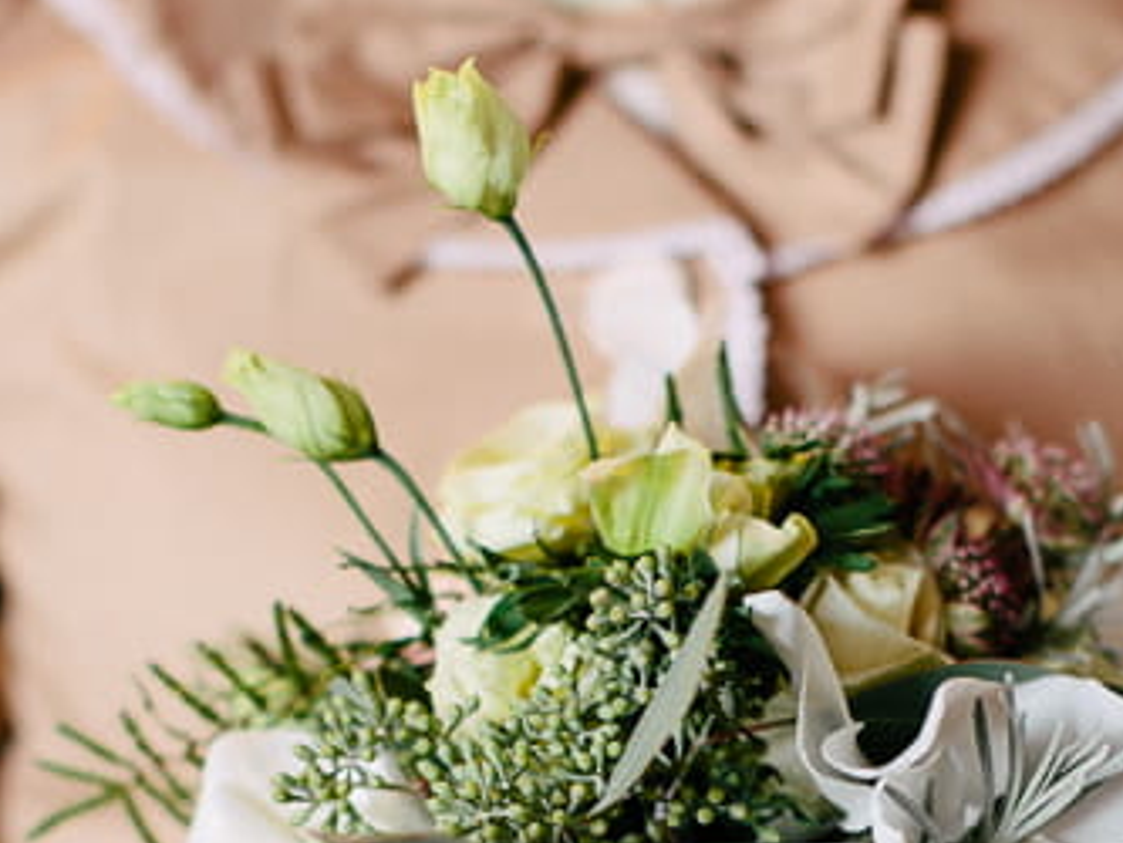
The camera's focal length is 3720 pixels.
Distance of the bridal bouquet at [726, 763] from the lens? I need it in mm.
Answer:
~663 millimeters
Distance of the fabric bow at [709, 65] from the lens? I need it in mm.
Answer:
~823 millimeters
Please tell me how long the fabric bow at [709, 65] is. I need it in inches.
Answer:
~6.2 inches
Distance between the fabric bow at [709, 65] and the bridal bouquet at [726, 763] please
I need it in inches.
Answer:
~8.9 inches
